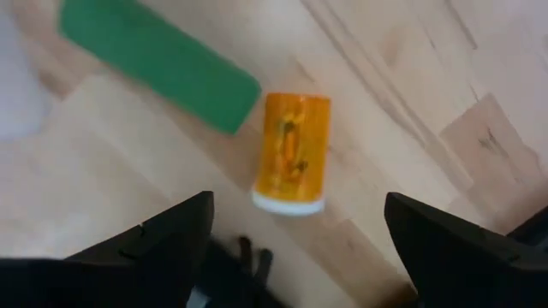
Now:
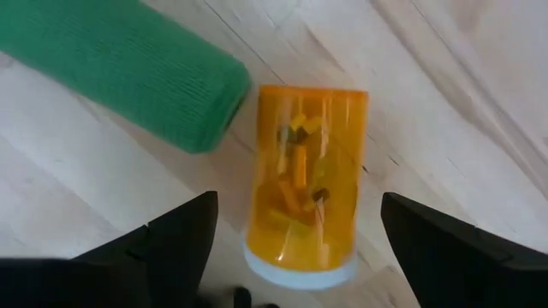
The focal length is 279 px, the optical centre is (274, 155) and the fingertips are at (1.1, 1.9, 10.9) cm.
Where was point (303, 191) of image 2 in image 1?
[291, 162]
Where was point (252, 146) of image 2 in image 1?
[260, 133]
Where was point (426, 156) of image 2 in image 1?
[369, 143]
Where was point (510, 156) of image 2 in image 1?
[422, 146]
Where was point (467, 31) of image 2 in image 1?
[391, 65]
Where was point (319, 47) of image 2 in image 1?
[303, 71]
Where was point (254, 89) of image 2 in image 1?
[262, 95]
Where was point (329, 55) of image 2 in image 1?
[309, 76]
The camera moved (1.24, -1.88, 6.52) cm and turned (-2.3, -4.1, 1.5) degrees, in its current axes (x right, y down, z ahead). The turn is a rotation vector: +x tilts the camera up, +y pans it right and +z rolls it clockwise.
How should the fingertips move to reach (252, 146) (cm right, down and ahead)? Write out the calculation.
Match in image 1: (260, 133)
Lens distortion: small
With the camera's turn undone = (260, 133) rotated by (2.3, 4.1, -1.5) degrees = (279, 122)
Parallax in x = 279 - 252 = 27 px
Pixels from centre = 279 - 274 = 5 px
Depth = (focal length × move right - pixels from centre × move ahead) / parallax = (279 × 1.24 - 5 × 6.52) / 27 = (345.96 - 32.6) / 27 = 313.36 / 27 = 11.6 cm
Right of the camera = (x - centre x) × depth / focal length = (252 - 274) × 11.6 / 279 = -0.9 cm
Down from the camera = (y - centre y) × depth / focal length = (146 - 155) × 11.6 / 279 = -0.4 cm
From the fingertips = (right, down, depth) - fingertips = (-0.9, -0.4, 11.6) - (1.1, 1.9, 10.9) = (-2.0, -2.3, 0.7) cm
Between the fingers? no
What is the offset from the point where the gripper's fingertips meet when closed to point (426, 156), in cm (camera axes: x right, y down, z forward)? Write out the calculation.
Match in image 1: (369, 143)
Lens distortion: small
With the camera's turn undone = (369, 143) rotated by (2.3, 4.1, -1.5) degrees = (392, 128)
Parallax in x = 392 - 426 = -34 px
Pixels from centre = 392 - 274 = 118 px
Depth = (focal length × move right - pixels from centre × move ahead) / parallax = (279 × 1.24 - 118 × 6.52) / (-34) = (345.96 - 769.36) / (-34) = -423.4 / (-34) = 12.5 cm
Right of the camera = (x - centre x) × depth / focal length = (426 - 274) × 12.5 / 279 = 6.8 cm
Down from the camera = (y - centre y) × depth / focal length = (156 - 155) × 12.5 / 279 = 0.0 cm
From the fingertips = (right, down, depth) - fingertips = (6.8, 0.0, 12.5) - (1.1, 1.9, 10.9) = (5.7, -1.9, 1.6) cm
Between the fingers? no
